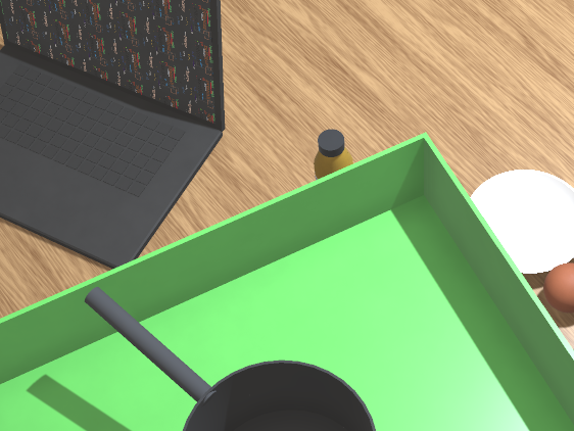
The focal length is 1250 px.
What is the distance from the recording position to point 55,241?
1.53 m

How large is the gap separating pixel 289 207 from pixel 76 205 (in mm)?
297

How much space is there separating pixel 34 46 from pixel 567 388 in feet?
2.75

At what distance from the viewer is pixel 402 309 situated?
1440 millimetres

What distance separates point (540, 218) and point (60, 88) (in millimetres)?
647

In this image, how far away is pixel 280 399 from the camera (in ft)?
4.46

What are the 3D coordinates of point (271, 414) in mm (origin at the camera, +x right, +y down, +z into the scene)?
(-18, 220, 1380)

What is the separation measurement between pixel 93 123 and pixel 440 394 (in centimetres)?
57.9

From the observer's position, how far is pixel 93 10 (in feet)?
5.15

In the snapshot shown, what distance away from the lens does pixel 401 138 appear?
1.58 meters

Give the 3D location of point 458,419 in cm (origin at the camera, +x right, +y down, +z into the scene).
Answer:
(18.7, 22.2, 136.0)

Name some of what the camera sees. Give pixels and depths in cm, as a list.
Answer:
- laptop (84, 98): 164.5 cm
- ball (569, 288): 137.9 cm

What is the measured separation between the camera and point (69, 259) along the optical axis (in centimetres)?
152.4

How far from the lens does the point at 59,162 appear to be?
5.220ft

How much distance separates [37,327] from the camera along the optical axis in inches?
54.35
